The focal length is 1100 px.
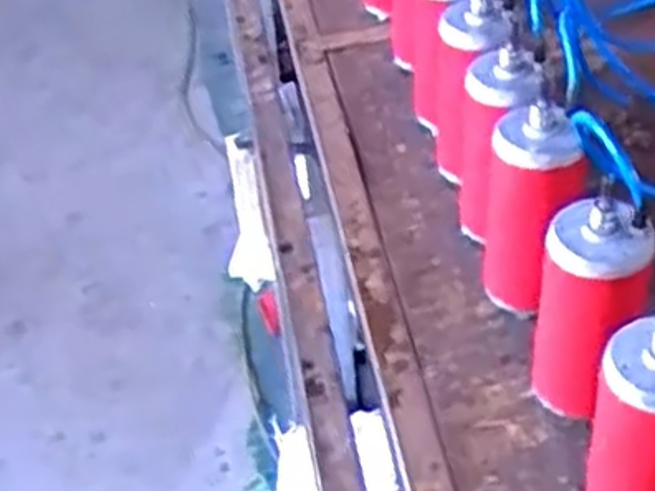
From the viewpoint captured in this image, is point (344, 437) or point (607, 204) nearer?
point (607, 204)

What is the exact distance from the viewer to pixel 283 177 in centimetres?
115.1

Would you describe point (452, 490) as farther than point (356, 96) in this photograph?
No

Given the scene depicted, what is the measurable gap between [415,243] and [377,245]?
3.6 cm

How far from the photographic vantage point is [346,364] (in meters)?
1.587

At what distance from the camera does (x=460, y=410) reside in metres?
0.858

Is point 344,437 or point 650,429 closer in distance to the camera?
point 650,429

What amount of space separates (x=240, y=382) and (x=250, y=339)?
0.321 ft

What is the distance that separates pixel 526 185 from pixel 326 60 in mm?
453

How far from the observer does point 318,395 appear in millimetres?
886

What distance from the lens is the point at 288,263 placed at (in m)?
1.022

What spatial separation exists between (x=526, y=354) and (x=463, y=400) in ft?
0.268

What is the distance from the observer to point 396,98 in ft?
3.896

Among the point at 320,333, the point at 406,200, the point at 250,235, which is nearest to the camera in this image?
the point at 320,333

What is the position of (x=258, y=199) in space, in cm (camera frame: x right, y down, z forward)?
(-8.5, -5.8, 138.7)

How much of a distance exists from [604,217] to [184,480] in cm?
120.0

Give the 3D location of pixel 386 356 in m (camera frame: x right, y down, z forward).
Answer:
(0.049, 0.092, 0.911)

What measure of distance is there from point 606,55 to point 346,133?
11.20 inches

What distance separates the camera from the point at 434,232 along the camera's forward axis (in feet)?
3.392

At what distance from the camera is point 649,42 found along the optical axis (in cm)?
109.8

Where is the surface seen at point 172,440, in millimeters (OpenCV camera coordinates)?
(-253, 322, 1819)

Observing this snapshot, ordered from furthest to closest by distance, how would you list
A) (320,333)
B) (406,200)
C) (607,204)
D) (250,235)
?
1. (250,235)
2. (406,200)
3. (320,333)
4. (607,204)

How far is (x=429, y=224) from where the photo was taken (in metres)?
1.049
